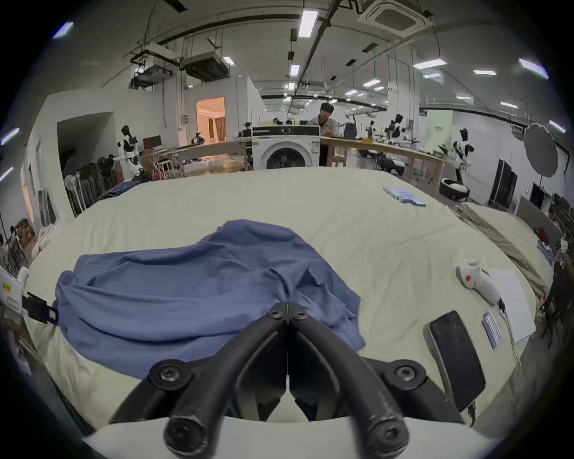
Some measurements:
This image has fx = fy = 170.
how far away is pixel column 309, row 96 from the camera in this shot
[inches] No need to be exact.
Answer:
241
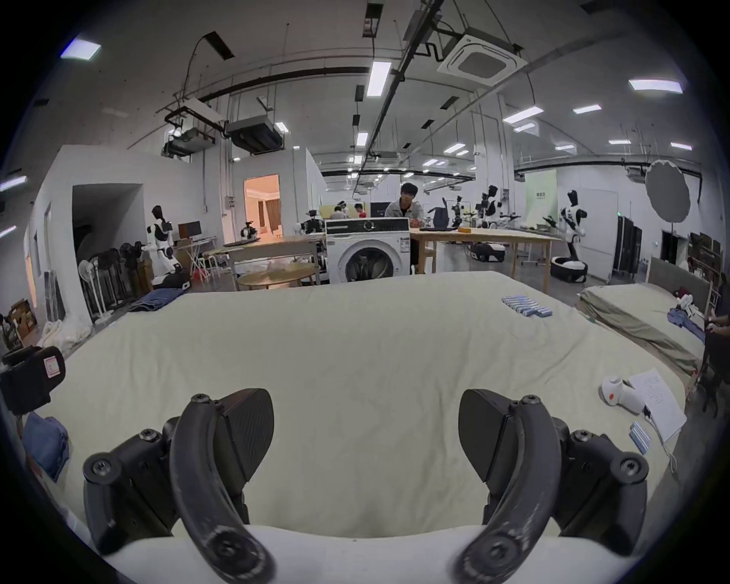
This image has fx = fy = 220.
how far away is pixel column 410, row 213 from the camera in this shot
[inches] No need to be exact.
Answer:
95
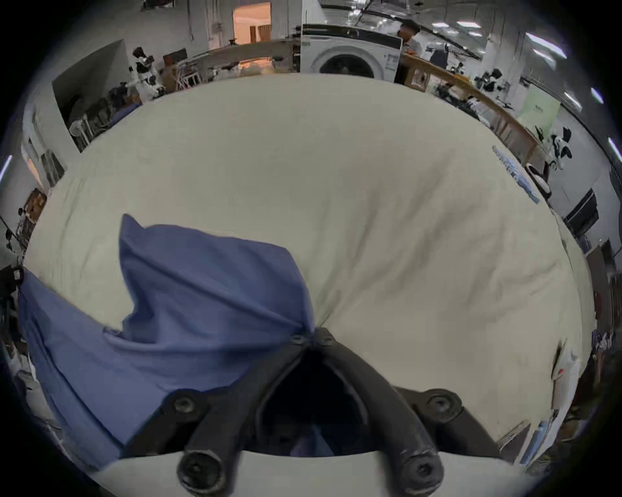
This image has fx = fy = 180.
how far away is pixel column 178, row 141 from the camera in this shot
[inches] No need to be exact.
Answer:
8
